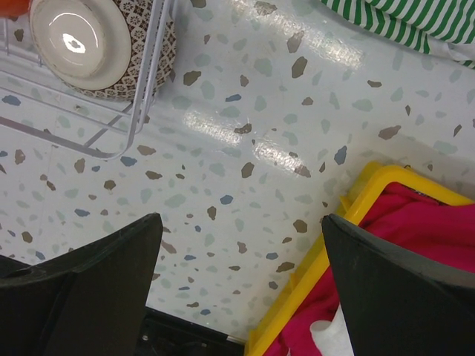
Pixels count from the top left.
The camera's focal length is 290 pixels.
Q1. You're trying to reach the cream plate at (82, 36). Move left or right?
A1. left

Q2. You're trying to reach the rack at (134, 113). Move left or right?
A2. left

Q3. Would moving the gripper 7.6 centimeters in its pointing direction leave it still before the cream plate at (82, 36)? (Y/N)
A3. Y

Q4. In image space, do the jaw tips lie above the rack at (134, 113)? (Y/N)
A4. N

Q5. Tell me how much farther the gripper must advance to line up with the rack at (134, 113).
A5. 7.5 centimeters

